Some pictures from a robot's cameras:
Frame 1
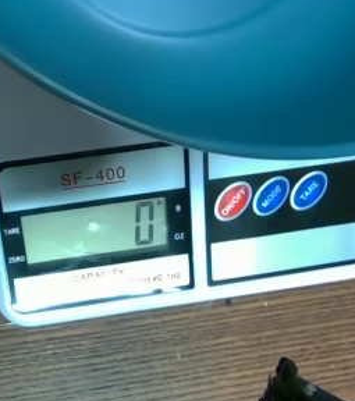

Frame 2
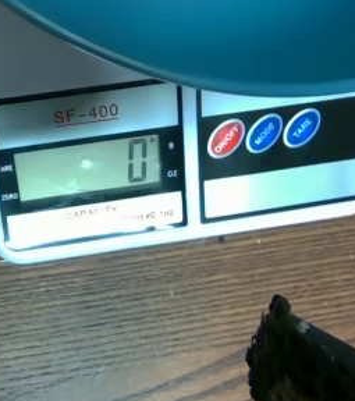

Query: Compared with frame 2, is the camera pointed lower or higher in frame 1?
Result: higher
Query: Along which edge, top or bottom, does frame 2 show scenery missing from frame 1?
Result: bottom
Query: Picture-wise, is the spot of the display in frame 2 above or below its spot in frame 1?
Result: above
